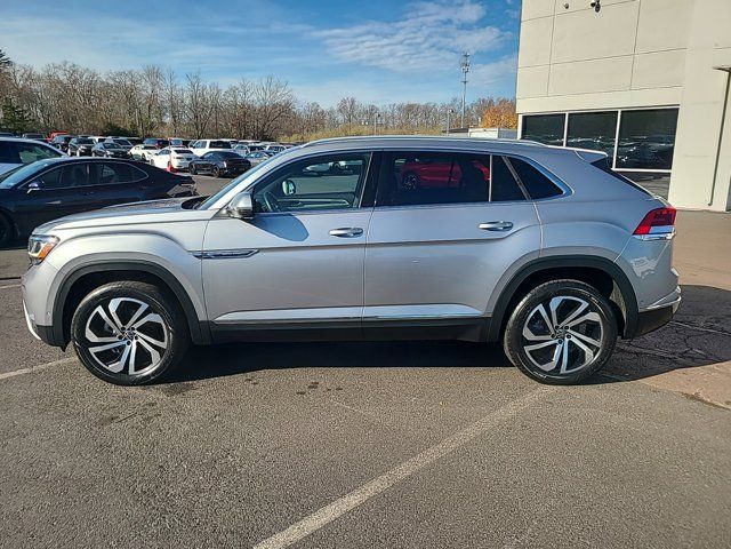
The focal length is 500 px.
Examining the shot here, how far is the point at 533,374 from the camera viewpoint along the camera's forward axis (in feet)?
12.3

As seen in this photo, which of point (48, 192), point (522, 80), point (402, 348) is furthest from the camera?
point (522, 80)

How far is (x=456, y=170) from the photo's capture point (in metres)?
3.67

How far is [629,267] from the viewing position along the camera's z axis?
358 cm

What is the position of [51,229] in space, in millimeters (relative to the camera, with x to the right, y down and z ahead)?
(-2295, -330, 3662)

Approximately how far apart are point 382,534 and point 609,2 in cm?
1523

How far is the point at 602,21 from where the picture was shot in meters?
13.5

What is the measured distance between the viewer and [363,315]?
3.59 m

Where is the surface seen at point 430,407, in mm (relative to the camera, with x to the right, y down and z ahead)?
(443, 913, 3432)

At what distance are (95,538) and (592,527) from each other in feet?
7.45

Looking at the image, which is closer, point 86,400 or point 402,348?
point 86,400

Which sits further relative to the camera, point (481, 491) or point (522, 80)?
point (522, 80)

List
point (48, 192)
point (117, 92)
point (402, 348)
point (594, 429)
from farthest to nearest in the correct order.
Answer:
point (117, 92), point (48, 192), point (402, 348), point (594, 429)

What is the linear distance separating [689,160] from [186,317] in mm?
13189

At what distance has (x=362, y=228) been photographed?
3.48 meters

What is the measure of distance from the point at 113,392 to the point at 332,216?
2.05 metres

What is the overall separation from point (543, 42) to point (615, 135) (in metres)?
3.60

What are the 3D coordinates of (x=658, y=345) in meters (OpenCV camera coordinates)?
(2.66, 0.65, 4.54)

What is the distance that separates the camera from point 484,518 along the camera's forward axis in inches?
94.0

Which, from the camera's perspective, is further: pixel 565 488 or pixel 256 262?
pixel 256 262

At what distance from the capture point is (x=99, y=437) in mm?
3070

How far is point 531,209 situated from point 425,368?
149 centimetres

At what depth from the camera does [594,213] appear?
3594 millimetres
